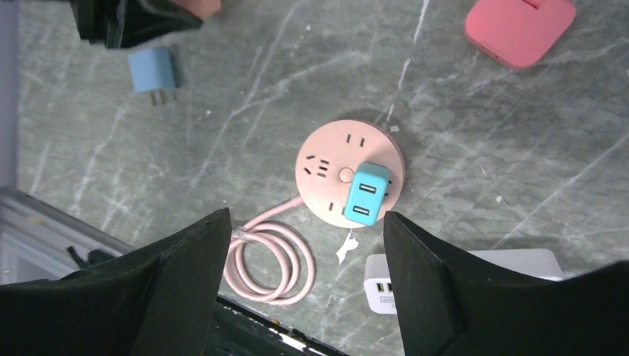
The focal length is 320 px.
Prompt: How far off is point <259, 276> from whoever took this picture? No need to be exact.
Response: About 0.38 m.

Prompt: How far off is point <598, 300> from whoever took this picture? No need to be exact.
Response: About 0.04 m.

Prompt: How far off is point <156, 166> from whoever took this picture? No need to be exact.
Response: About 0.40 m.

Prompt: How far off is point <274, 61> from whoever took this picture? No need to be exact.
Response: About 0.33 m.

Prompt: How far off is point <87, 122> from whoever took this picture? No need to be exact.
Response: About 0.42 m.

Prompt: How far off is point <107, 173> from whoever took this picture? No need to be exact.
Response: About 0.43 m.

